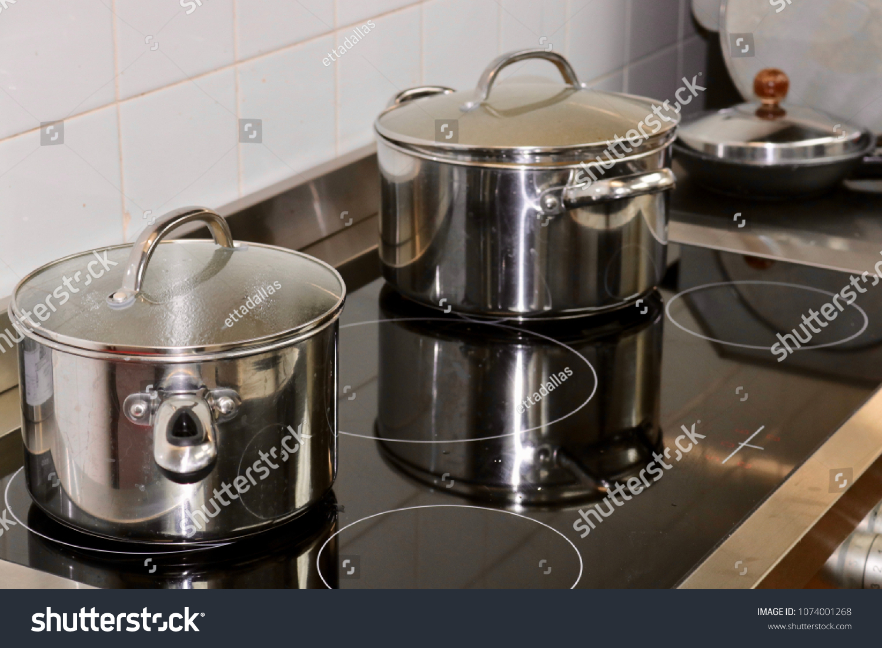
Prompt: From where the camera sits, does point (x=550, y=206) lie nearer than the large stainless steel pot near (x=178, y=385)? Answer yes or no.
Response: No.

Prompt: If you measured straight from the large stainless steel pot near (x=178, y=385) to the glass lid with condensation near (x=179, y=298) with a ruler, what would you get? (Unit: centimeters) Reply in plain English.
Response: ~9 centimetres

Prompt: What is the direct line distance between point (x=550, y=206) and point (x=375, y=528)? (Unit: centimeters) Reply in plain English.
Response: Best guess: 43 centimetres.

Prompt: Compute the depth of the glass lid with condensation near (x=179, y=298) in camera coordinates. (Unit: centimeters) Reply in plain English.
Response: The camera is 127 centimetres from the glass lid with condensation near (x=179, y=298).

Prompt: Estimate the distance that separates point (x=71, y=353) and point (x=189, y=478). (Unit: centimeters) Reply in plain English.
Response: 12 centimetres

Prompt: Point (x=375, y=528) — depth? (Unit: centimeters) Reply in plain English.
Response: About 134 centimetres.

